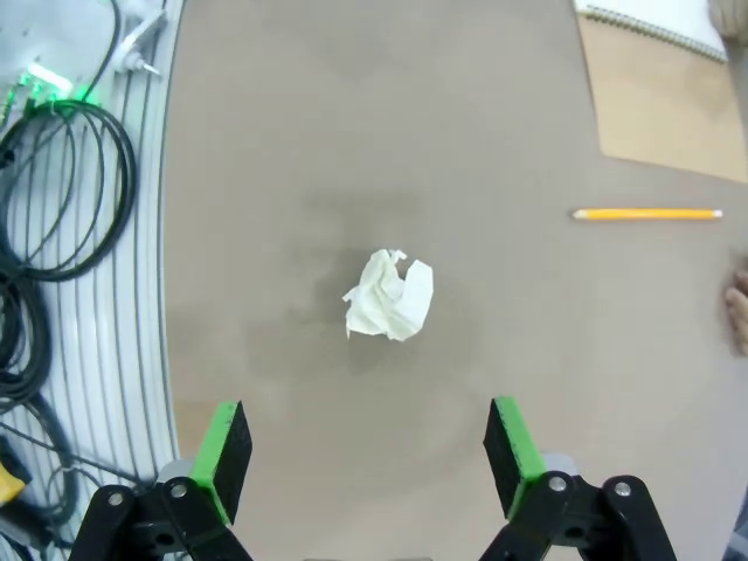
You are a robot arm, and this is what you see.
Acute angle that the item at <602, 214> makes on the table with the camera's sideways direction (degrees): 5
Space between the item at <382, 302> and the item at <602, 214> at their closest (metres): 0.125
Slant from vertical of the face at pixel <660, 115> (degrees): 90
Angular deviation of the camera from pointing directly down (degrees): 3
